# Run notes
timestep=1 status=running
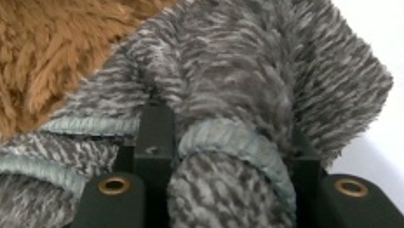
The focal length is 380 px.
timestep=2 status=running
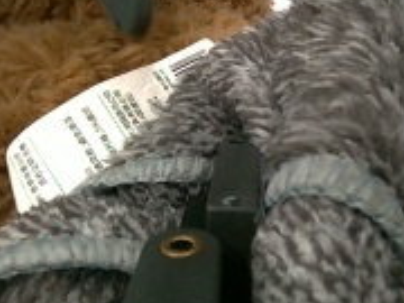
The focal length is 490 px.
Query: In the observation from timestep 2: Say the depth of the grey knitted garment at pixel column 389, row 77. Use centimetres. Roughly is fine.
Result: around 8 cm
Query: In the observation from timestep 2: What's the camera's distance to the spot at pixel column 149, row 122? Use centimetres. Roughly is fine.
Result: around 11 cm
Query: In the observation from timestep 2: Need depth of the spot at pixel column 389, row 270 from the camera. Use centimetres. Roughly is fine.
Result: around 6 cm
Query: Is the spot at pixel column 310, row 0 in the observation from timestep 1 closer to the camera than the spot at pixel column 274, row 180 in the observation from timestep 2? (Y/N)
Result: N
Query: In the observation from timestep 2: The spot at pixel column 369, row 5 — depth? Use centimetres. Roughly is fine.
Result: around 9 cm
